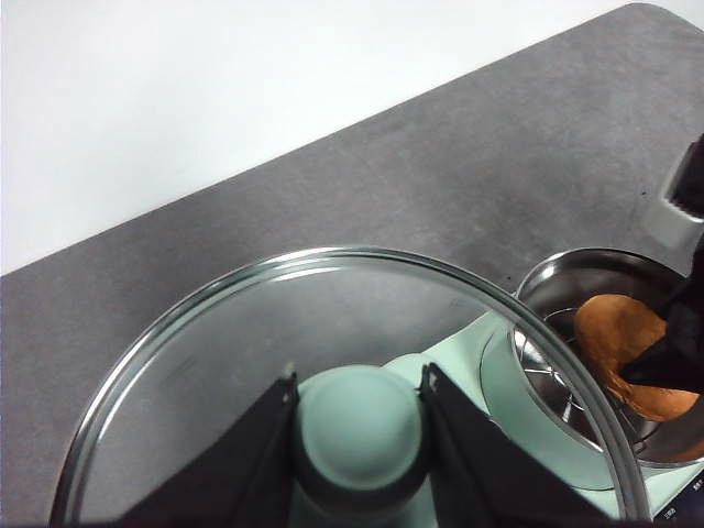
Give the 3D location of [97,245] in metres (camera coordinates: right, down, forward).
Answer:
(-0.279, -0.020, 0.534)

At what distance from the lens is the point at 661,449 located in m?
0.34

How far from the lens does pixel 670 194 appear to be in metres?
0.27

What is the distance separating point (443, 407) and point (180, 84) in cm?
46.4

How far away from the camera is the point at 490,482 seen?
2.92 inches

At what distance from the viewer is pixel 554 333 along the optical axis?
0.16 metres

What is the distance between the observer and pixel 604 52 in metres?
0.76

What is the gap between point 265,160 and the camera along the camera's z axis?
0.61m

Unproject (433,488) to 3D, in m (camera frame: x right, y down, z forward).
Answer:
(0.015, 0.047, 0.104)

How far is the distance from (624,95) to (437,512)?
0.75 meters

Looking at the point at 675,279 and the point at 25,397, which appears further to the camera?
the point at 25,397

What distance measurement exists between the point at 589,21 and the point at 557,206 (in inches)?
16.06

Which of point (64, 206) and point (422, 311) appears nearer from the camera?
point (422, 311)

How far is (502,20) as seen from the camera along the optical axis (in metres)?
0.69

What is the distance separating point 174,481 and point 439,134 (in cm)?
61.7

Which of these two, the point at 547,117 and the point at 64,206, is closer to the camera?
the point at 64,206

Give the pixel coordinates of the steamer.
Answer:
[550, 385]

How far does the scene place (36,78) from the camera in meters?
0.40
